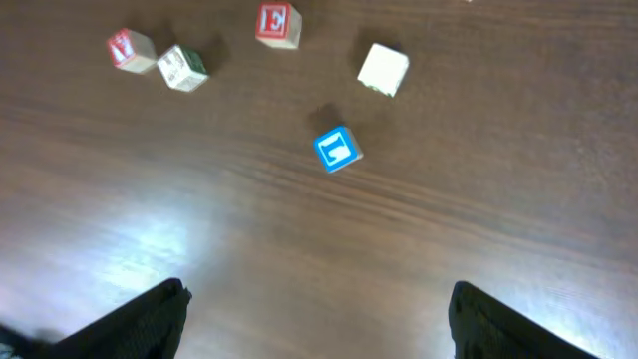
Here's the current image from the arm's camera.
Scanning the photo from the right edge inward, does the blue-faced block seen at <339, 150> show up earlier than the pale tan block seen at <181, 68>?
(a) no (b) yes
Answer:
b
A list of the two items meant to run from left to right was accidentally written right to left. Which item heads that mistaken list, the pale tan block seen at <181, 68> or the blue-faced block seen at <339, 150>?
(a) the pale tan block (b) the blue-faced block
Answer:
b
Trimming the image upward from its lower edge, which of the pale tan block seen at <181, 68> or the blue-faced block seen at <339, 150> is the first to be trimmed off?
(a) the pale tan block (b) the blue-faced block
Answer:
b
